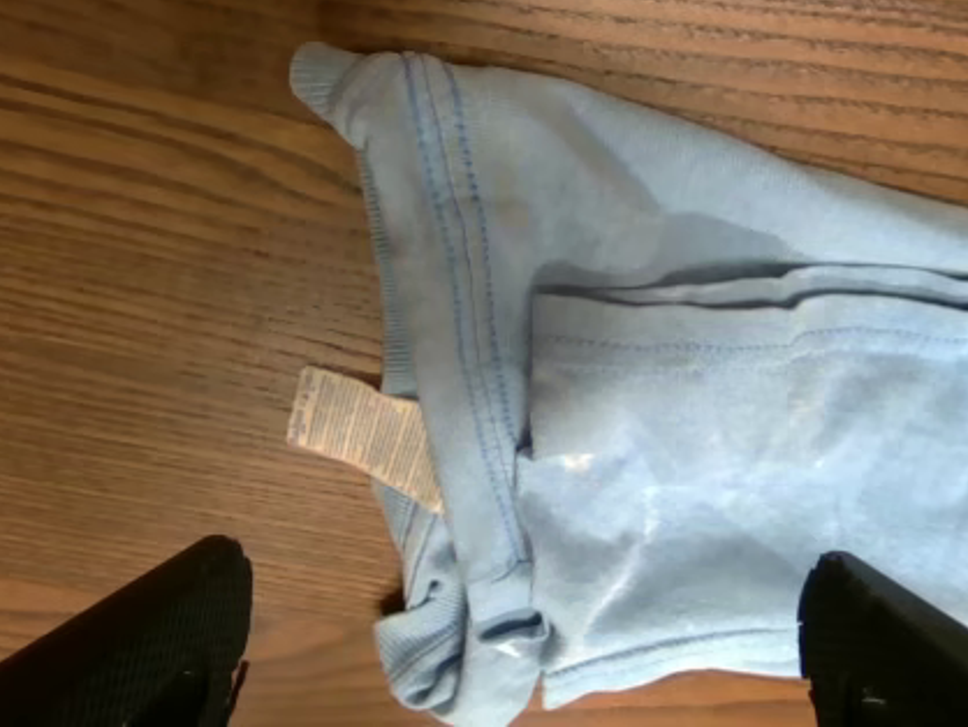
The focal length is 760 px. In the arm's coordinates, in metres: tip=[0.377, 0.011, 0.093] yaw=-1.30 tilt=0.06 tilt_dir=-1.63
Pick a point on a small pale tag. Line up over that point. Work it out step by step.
Small pale tag: pixel (360, 427)
Spot straight below the gripper: (504, 261)
Error right in the picture ≈ -0.040 m
Error up in the picture ≈ -0.049 m
Picture right, in the arm's axes = (cos(yaw), sin(yaw)) = (cos(-1.30), sin(-1.30)) = (0.267, -0.964)
Picture up, in the arm's axes = (-sin(yaw), cos(yaw)) = (0.964, 0.267)
Move = error right · picture right + error up · picture up = -0.040 · (0.267, -0.964) + (-0.049) · (0.964, 0.267) = (-0.058, 0.025) m
Goal = tip + move = (0.377, 0.011) + (-0.058, 0.025) = (0.319, 0.036) m
Length of the move = √((-0.058)² + 0.025²) = 0.063 m
Lined up before the move (within 0.02 m)? 0.063 ≥ 0.02, so no
